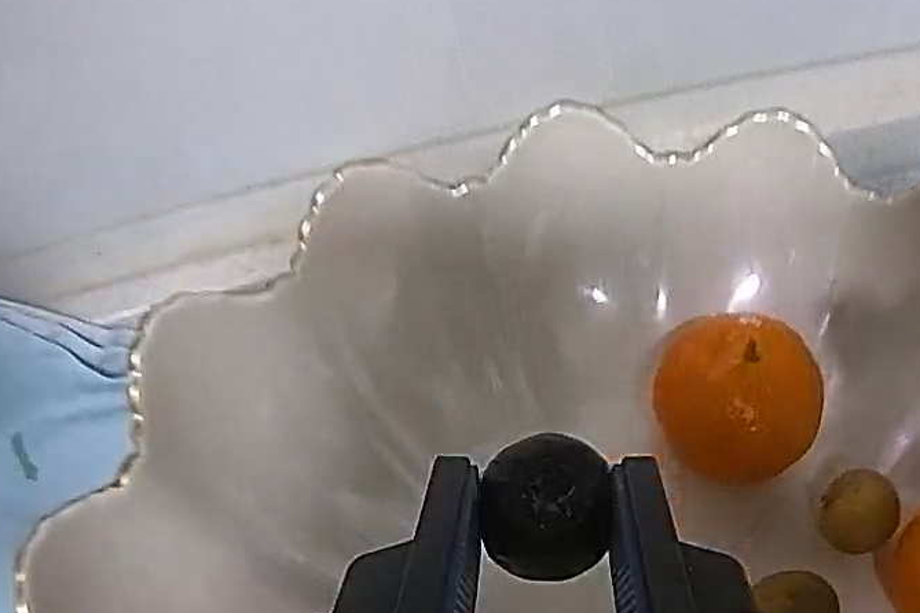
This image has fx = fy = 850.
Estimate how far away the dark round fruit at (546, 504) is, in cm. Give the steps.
Real size ≈ 2.2 cm
Opposite edges: (546, 433), (546, 582)
Apparent size = 582 − 433 = 149 px
Distance from the camera = focal length × real size ÷ apparent size = 850 × 2.2 ÷ 149 = 12.6 cm
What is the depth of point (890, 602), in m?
0.196
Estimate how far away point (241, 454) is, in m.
0.189
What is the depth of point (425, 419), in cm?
22.1
